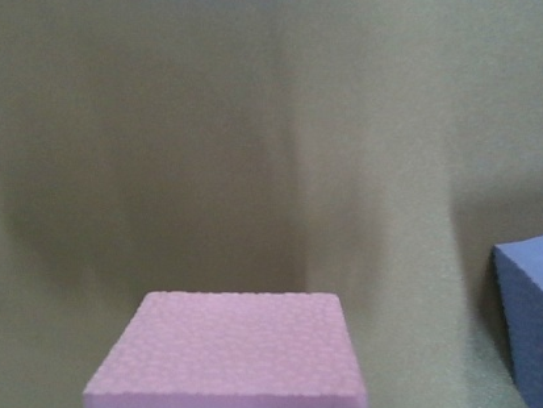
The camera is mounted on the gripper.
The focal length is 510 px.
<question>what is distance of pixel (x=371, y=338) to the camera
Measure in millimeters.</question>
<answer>192 millimeters.</answer>
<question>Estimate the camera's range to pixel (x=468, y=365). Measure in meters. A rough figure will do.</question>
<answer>0.19 meters.</answer>
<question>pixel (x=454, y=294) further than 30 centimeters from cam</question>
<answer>No.</answer>
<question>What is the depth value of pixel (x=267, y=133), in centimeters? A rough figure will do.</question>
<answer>19 centimeters.</answer>
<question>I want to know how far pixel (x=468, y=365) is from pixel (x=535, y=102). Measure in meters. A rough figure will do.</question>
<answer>0.10 meters.</answer>
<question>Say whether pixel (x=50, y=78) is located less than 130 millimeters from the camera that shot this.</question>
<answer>No.</answer>
